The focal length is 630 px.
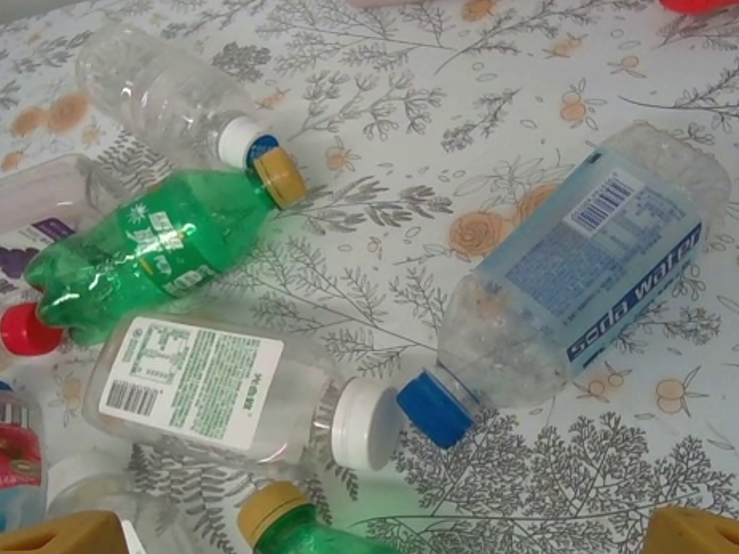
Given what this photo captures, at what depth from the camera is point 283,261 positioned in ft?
1.200

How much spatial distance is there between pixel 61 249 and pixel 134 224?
0.050 metres

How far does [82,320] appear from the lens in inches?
13.55

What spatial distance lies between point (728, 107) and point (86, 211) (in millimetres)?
349

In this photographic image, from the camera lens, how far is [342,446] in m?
0.263

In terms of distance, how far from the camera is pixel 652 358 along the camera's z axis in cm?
27.4

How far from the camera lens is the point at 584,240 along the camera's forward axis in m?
0.252

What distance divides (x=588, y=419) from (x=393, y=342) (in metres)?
0.101

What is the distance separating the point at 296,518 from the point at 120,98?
27.8 centimetres

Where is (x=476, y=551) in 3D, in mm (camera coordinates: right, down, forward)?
(46, 118, 262)

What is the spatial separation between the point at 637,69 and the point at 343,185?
6.86 inches

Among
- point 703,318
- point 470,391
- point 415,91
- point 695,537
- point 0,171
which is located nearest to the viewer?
point 695,537

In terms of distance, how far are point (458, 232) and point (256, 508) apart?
171 mm

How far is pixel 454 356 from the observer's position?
0.257 metres

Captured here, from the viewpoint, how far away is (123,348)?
1.050 feet

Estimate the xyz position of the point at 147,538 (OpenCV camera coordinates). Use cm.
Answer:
(-9.8, 11.6, 27.3)

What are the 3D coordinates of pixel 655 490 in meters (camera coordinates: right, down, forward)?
(0.117, 0.088, 0.250)

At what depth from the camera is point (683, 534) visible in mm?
80

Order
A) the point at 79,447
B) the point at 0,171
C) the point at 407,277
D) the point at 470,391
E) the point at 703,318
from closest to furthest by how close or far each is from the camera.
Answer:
the point at 470,391
the point at 703,318
the point at 407,277
the point at 79,447
the point at 0,171

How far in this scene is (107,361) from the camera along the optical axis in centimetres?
31.9

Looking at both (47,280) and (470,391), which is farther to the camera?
(47,280)

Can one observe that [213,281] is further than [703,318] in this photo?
Yes

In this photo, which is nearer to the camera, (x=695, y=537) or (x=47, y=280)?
(x=695, y=537)
